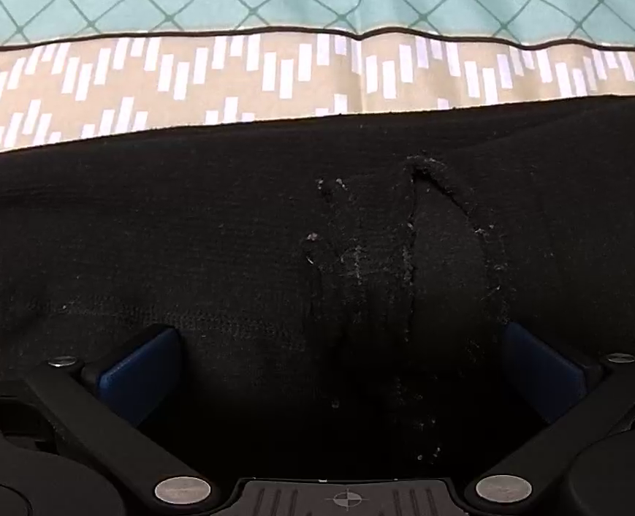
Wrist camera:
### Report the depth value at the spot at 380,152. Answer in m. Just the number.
0.18

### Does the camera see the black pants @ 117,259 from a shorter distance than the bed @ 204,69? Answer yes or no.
yes

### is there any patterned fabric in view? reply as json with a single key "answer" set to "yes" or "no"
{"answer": "yes"}

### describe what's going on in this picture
a gripper with two blue-padded fingers is held open over a piece of black cloth that looks worn, with bits of pale lint on it. behind it is a patterned fabric, with a beige band of white bars and a teal area with crisscrossing lines.

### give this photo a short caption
open gripper over worn black cloth

